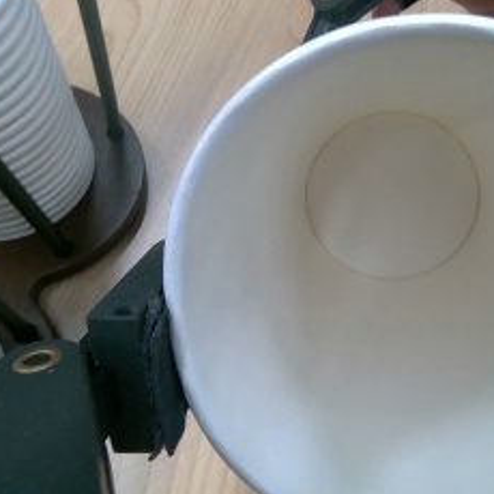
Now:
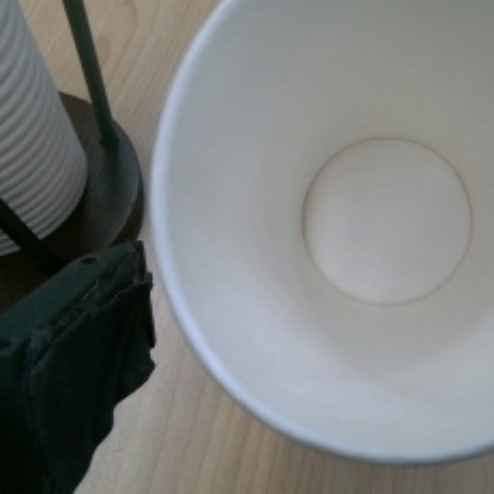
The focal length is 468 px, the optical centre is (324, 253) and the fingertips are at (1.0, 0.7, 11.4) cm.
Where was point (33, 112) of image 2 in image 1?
[49, 106]
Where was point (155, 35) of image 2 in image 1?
[157, 30]
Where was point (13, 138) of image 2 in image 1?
[32, 129]
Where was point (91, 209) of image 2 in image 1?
[98, 195]
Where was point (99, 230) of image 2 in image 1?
[106, 216]
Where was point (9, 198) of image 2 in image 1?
[27, 184]
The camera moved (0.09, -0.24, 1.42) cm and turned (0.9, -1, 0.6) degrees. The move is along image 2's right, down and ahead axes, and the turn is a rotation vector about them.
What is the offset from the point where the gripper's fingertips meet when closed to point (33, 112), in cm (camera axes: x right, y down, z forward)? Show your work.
Match in image 1: (49, 106)
Lens distortion: small
Corrected for the turn = (49, 106) rotated by (-0.9, 1, -0.6) degrees = (60, 118)
Parallax in x = 60 − 33 = 27 px
Pixels from centre = 60 − 324 = -264 px
Depth = (focal length × move right − pixels from centre × move ahead) / parallax = (468 × 0.09 − (-264) × 1.42) / 27 = (42.12 − (-374.88)) / 27 = 417 / 27 = 15.4 cm
Right of the camera = (x − centre x) × depth / focal length = (33 − 324) × 15.4 / 468 = -9.6 cm
Down from the camera = (y − centre y) × depth / focal length = (112 − 253) × 15.4 / 468 = -4.6 cm
Offset = (right, down, depth) − fingertips = (-9.6, -4.6, 15.4) − (1.0, 0.7, 11.4) = (-10.6, -5.3, 4.0) cm
If I closed now, would that point be between the fingertips? no
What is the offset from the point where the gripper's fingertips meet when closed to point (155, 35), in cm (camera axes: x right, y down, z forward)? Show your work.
Match in image 1: (157, 30)
Lens distortion: small, but there's too little parallax to triangulate reliably
Depth ≈ 26.4 cm
Right of the camera = (x − centre x) × depth / focal length = (155 − 324) × 26.4 / 468 = -9.5 cm
Down from the camera = (y − centre y) × depth / focal length = (35 − 253) × 26.4 / 468 = -12.3 cm
Offset = (right, down, depth) − fingertips = (-9.5, -12.3, 26.4) − (1.0, 0.7, 11.4) = (-10.5, -13.0, 15.0) cm
If I closed now, would that point be between the fingertips? no
